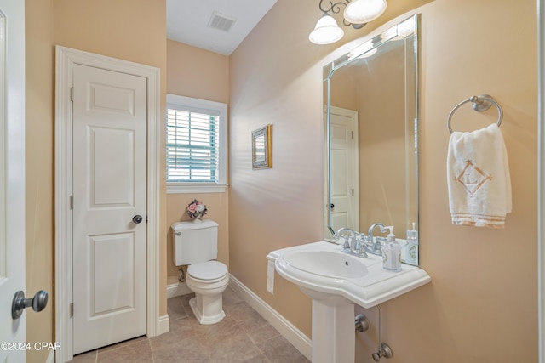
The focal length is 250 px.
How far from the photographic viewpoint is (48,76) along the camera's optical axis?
166cm

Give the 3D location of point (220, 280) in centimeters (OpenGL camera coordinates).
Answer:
(-46, -88, -221)

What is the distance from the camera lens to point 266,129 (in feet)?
7.48

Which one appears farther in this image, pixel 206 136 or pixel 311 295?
pixel 206 136

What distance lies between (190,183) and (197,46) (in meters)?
1.58

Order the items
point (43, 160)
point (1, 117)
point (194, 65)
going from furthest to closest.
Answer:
1. point (194, 65)
2. point (43, 160)
3. point (1, 117)

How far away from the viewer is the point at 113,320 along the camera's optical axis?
6.32 ft

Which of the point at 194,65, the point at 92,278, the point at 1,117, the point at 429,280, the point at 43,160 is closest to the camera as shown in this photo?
the point at 1,117

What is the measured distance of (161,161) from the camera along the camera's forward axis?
6.85ft

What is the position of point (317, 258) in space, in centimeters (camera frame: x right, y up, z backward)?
(26, -46, -147)

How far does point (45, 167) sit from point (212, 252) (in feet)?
5.32

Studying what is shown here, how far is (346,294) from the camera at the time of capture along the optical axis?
1.00 m

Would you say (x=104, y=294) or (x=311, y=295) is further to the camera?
(x=104, y=294)

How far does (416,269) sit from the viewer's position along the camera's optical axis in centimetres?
116

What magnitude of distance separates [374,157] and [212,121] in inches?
86.0

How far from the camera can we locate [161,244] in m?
2.09

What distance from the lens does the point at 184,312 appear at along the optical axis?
2.42 meters

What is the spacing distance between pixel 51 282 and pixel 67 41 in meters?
1.69

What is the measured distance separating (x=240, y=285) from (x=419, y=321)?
6.45 ft

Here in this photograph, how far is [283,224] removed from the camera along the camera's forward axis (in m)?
2.12

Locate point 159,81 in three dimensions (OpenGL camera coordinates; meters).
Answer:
(-0.95, 0.84, -2.09)

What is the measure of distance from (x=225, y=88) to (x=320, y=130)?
1.84 meters
